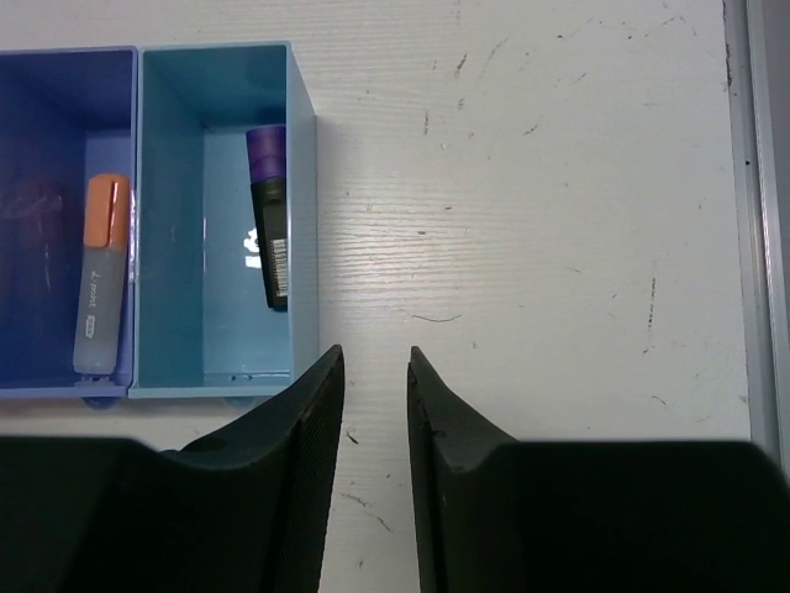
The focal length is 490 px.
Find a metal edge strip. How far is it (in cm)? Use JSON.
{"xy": [756, 222], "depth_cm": 28.8}
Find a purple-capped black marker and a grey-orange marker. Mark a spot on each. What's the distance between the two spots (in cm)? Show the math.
Purple-capped black marker: at (268, 222), depth ~ 27.4 cm
Grey-orange marker: at (101, 290), depth ~ 27.7 cm
Difference in the image plane ~ 10.5 cm
Depth difference = 27.7 - 27.4 = 0.3 cm
Total distance = sqrt(difference in the image plane**2 + depth difference**2) = sqrt(10.5**2 + 0.3**2) = 10.5 cm
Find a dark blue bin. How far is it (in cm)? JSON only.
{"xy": [37, 148], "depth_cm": 25.8}
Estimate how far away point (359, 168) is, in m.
0.295
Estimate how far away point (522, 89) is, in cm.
29.7
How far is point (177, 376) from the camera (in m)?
0.252
